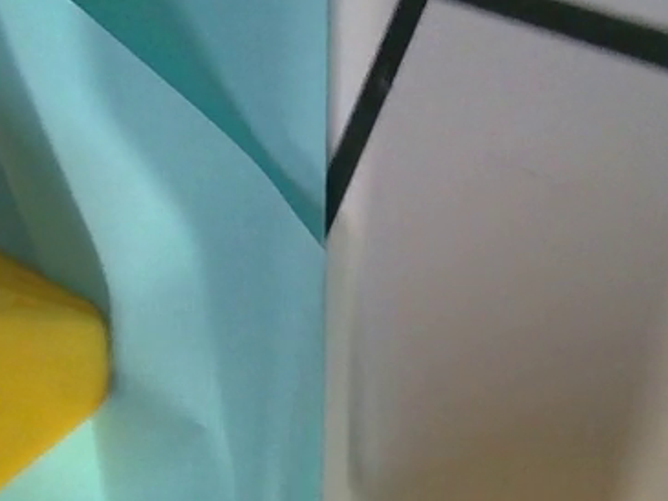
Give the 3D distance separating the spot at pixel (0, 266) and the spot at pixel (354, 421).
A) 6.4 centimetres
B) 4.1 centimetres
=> A) 6.4 centimetres
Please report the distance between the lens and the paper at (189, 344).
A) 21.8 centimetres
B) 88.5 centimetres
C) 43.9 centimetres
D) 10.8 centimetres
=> D) 10.8 centimetres
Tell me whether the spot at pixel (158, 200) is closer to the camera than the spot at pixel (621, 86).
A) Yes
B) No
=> B) No
